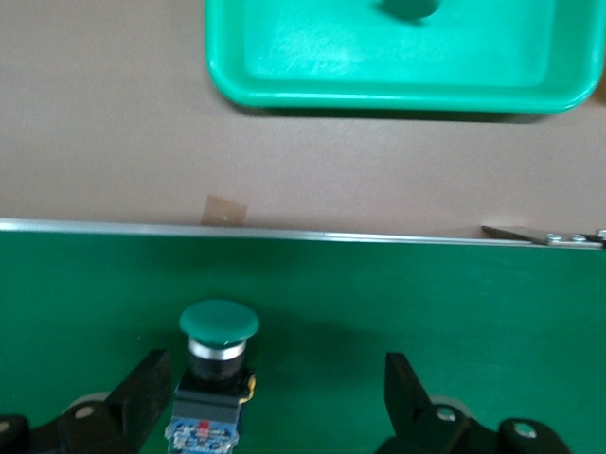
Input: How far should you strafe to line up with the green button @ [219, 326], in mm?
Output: 33 to the left
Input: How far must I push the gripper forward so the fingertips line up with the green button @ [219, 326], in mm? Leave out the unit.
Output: 23
